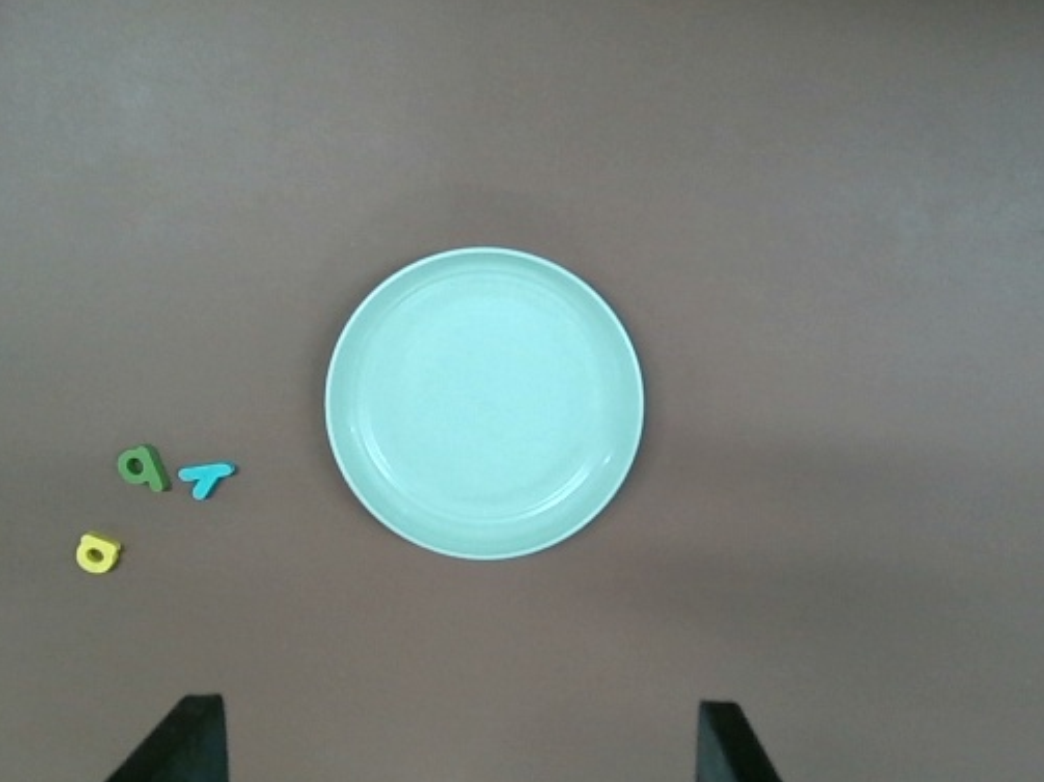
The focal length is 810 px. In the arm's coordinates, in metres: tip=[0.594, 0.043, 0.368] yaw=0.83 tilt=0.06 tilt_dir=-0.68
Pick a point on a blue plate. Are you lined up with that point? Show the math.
Blue plate: at (486, 403)
Where the gripper would land: (497, 418)
Gap right in the image: about -0.007 m
Gap up in the image: about 0.010 m
Image right, in the arm's axes = (cos(yaw), sin(yaw)) = (cos(0.83), sin(0.83)) = (0.675, 0.738)
Image up, in the arm's axes = (-sin(yaw), cos(yaw)) = (-0.738, 0.675)
Move = gap right * image right + gap up * image up = -0.007 * (0.675, 0.738) + 0.010 * (-0.738, 0.675) = (-0.012, 0.002) m
Goal = tip + move = (0.594, 0.043) + (-0.012, 0.002) = (0.582, 0.045) m
Distance to move = sqrt((-0.012)^2 + 0.002^2) = 0.012 m
Lined up (within 0.02 m)? 0.012 < 0.02, so yes
